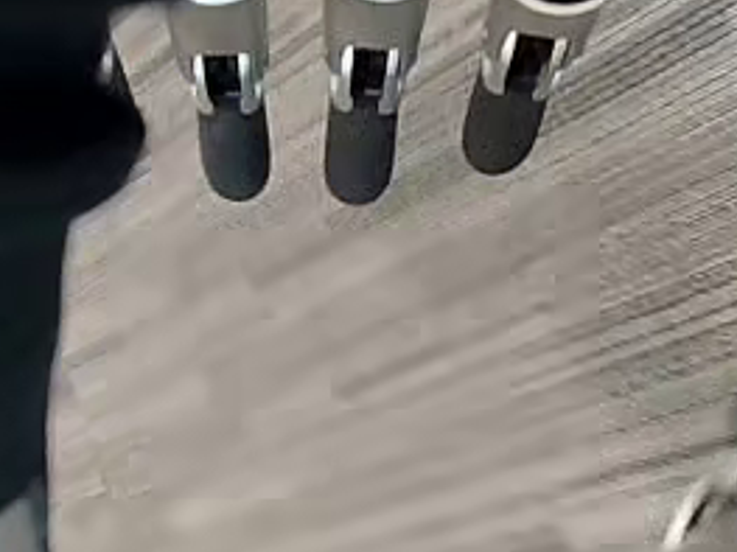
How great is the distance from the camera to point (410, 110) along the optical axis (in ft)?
2.346

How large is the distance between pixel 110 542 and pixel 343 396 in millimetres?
356

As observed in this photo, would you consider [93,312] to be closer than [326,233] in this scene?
No

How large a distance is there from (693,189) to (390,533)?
1.166ft

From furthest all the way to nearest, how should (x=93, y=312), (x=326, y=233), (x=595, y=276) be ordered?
(x=93, y=312) → (x=326, y=233) → (x=595, y=276)

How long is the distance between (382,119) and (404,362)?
0.551 metres

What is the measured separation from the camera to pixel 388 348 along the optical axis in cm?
71.7

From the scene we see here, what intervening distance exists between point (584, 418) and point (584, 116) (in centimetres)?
21.8

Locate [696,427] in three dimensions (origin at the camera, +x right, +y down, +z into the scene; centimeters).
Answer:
(22.4, 10.5, 58.7)

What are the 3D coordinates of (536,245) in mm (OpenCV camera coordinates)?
(125, -21, 652)

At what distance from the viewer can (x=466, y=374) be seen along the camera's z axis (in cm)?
67.6

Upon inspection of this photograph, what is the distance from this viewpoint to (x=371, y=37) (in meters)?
0.146

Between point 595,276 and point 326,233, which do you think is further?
point 326,233

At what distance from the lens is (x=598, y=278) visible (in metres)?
0.628

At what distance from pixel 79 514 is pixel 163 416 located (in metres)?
0.181

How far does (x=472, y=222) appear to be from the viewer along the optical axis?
68.2 cm

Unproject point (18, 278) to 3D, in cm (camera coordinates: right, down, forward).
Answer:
(-2.6, 0.0, 6.1)

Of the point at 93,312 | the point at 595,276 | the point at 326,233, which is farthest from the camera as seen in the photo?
the point at 93,312

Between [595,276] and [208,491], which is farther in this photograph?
[208,491]

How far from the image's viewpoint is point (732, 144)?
0.589 metres

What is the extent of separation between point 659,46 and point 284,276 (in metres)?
0.353

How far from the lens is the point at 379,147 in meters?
0.174

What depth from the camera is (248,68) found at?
0.150 metres
